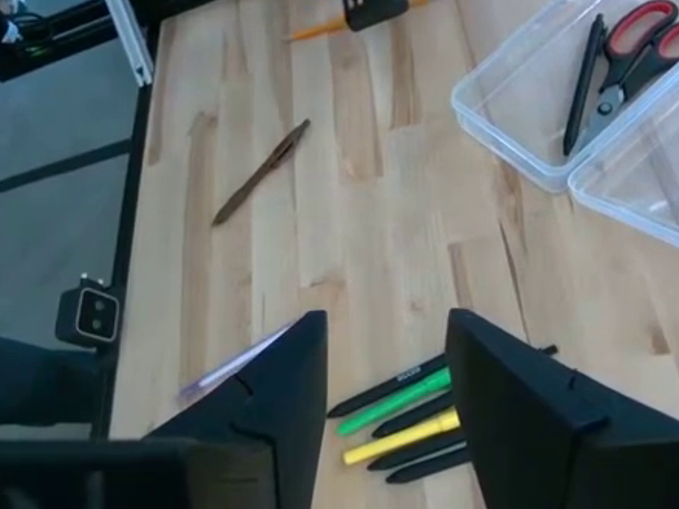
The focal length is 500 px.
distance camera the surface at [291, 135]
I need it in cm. About 51.1 cm.
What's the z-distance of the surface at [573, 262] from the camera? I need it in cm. 37.1 cm, roughly.
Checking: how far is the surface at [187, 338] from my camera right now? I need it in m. I'd estimate 0.460 m.
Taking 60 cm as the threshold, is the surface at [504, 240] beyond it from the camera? No
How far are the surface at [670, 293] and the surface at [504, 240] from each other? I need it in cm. About 11.8 cm apart.
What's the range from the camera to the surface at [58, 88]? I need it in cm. Roughly 216.4 cm from the viewpoint.
